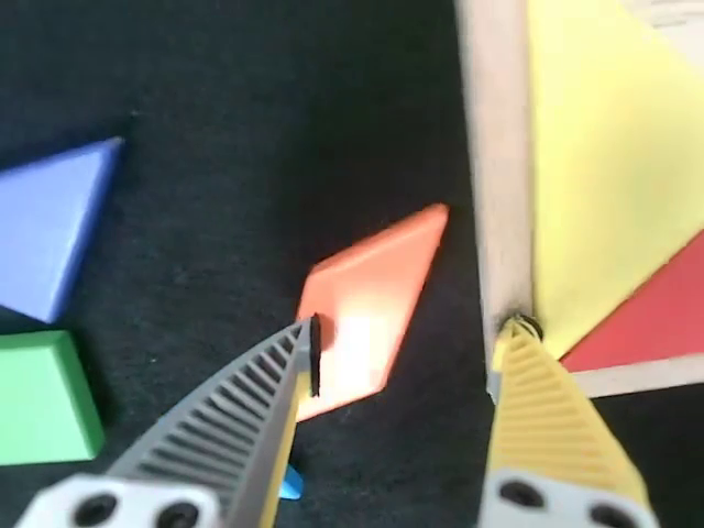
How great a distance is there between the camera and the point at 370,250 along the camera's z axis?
0.362ft

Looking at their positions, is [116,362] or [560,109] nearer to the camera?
[560,109]

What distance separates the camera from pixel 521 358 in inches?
4.20

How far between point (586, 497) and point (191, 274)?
8.7 cm

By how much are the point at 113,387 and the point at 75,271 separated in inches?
1.34

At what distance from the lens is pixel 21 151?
10.2 centimetres

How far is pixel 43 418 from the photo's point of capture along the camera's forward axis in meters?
0.123

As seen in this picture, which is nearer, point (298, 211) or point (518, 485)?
point (518, 485)

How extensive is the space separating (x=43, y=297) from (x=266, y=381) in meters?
0.053

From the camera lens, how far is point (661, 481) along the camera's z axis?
0.147 metres

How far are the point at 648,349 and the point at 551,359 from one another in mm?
36

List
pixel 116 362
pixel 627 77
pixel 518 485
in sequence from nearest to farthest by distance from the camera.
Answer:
pixel 518 485 → pixel 627 77 → pixel 116 362

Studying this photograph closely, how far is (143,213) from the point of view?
108 millimetres

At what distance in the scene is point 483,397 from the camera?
132 millimetres

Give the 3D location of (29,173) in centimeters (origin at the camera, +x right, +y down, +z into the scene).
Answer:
(-6.1, -1.7, 9.8)

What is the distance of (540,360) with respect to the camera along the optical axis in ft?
0.345

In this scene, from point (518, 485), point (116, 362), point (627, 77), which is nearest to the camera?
point (518, 485)

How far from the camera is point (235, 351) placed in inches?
4.89

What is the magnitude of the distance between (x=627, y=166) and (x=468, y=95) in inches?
1.45

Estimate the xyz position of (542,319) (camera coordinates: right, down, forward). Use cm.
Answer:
(4.8, 1.5, 12.0)

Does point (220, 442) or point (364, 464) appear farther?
point (364, 464)

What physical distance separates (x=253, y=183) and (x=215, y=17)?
3.2cm

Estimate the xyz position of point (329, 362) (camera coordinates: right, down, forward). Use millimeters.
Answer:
(-3, 26, 123)
